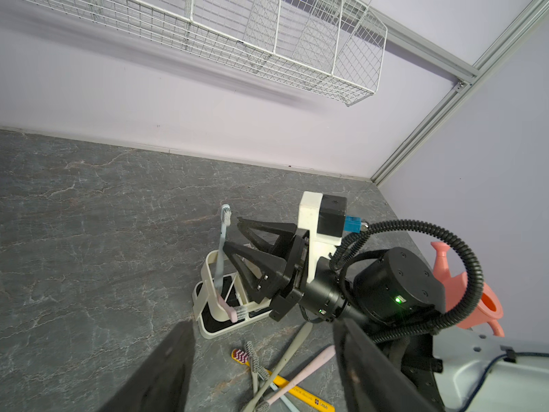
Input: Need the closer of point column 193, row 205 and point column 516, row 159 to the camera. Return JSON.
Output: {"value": "point column 193, row 205"}
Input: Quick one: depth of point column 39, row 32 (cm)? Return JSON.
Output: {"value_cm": 35.7}
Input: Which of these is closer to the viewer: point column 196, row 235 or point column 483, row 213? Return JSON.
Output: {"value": "point column 196, row 235"}
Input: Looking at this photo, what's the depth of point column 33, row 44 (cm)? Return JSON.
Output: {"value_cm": 36.4}
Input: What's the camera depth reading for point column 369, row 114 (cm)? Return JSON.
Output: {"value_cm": 70.0}
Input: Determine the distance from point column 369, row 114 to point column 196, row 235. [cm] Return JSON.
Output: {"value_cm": 58.7}
